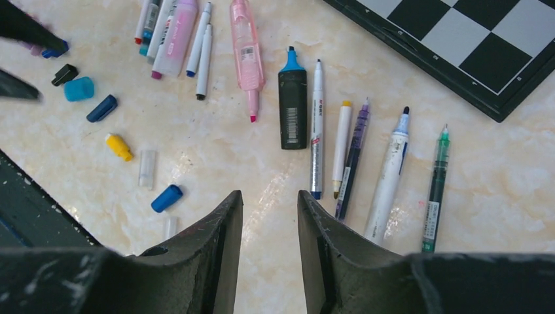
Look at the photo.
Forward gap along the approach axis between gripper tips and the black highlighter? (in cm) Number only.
14.8
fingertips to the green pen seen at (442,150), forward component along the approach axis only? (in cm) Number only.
7.5
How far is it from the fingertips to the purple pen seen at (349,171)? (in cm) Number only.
12.1
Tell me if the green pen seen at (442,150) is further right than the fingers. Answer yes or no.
Yes
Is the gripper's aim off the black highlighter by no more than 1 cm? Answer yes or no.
No
